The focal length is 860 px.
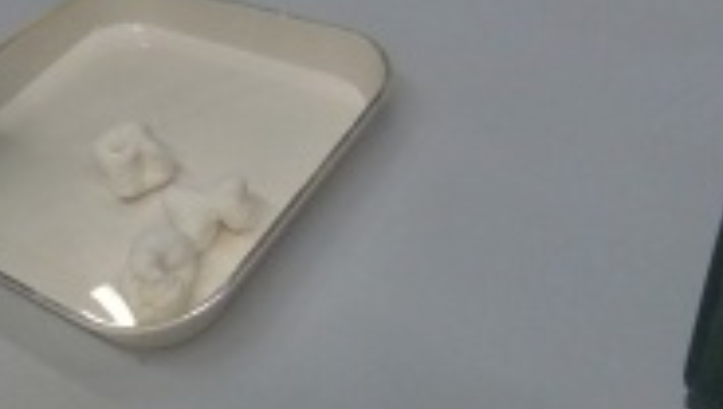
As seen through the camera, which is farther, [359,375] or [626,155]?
[626,155]

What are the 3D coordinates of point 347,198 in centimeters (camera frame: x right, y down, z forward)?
(-0.6, -0.2, 28.4)

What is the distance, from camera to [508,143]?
11.85 inches

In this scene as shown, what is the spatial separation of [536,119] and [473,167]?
1.23 inches

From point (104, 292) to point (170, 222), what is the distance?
0.03 m

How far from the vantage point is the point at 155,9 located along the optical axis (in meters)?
0.35

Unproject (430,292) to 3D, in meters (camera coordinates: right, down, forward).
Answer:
(0.018, 0.026, 0.258)

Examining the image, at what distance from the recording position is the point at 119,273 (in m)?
0.26

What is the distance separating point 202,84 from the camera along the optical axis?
325 millimetres

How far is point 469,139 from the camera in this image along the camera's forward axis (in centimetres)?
30.2

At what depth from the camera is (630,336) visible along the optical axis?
24.8 cm

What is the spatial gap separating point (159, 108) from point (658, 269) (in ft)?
0.58

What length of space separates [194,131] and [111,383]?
10.5 cm

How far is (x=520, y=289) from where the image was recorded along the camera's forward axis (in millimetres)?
259

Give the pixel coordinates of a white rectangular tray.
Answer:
(335, 127)

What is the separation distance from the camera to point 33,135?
30.8cm

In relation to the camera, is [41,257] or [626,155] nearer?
[41,257]

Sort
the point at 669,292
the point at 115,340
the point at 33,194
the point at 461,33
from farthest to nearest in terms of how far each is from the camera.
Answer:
the point at 461,33 > the point at 33,194 > the point at 669,292 > the point at 115,340
